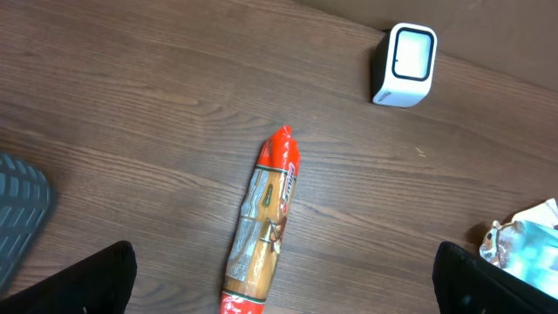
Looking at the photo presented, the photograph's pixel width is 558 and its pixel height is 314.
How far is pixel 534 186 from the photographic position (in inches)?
22.13

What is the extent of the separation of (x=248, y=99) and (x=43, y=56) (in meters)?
0.324

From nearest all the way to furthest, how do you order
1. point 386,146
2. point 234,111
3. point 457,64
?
point 234,111 < point 386,146 < point 457,64

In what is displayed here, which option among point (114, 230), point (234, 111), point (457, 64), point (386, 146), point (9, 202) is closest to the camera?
point (9, 202)

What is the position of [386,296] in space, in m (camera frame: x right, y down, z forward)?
(0.171, 0.225, 0.455)

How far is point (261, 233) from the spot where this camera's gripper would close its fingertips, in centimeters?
30.4

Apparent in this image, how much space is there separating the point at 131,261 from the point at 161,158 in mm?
376

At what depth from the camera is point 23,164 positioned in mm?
345

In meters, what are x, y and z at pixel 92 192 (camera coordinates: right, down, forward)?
(-0.272, 0.050, 0.406)

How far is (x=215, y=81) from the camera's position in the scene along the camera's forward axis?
48.0cm

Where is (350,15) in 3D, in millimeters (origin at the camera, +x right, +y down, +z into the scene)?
(137, -281, 554)

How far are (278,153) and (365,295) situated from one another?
0.877 ft

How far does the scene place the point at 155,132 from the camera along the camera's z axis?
1.450 feet

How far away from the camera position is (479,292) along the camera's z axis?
0.221ft

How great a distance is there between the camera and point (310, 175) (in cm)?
47.5

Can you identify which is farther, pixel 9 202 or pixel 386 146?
pixel 386 146

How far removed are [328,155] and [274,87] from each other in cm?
15.2

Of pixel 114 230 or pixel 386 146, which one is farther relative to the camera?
pixel 386 146

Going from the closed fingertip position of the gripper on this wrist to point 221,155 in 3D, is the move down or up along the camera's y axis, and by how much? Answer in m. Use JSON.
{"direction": "up", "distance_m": 0.037}

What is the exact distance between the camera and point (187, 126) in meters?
0.453

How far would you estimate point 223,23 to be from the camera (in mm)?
507

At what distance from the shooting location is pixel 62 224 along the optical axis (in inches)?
15.38

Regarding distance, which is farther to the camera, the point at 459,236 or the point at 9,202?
the point at 459,236

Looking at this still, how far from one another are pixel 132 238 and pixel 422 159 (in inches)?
19.86

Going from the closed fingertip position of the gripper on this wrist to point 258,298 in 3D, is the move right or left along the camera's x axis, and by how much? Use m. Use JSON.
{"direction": "left", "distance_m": 0.028}

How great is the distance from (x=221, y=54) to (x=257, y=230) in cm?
30.7

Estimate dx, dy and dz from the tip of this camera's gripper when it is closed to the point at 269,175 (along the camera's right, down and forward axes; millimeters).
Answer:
(-15, -8, 318)
